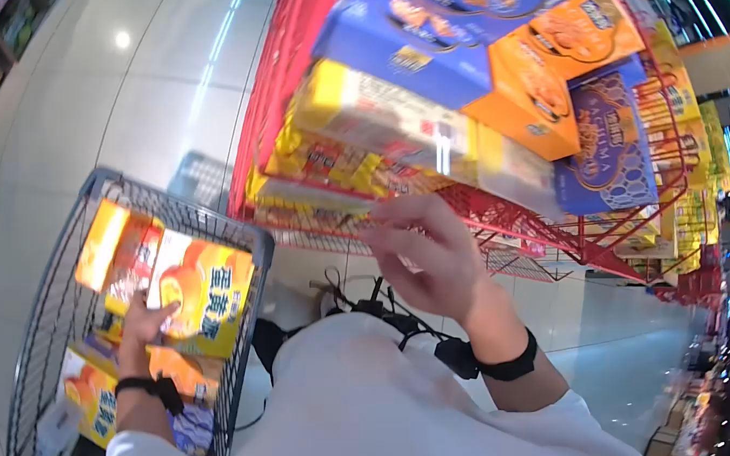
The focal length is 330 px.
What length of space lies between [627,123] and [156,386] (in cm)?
88.8

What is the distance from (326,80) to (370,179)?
0.589 meters

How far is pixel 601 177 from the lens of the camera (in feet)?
1.438

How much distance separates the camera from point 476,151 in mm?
432

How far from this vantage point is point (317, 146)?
759mm

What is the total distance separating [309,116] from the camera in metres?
0.370

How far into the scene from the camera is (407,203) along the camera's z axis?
0.257m

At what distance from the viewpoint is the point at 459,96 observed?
385 mm

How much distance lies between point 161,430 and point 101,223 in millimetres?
431

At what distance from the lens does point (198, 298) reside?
1.944 ft

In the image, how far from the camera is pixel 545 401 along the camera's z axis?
30.9cm

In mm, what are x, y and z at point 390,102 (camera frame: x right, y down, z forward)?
(32, -151, 379)

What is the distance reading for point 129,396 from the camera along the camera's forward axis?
34.8cm

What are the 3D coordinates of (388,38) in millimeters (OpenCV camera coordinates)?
(28, -195, 300)

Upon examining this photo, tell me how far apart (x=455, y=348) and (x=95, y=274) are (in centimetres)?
66.7

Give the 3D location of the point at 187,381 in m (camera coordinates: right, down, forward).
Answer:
(-0.429, 0.368, 0.658)

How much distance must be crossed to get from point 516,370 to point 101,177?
70.2 cm
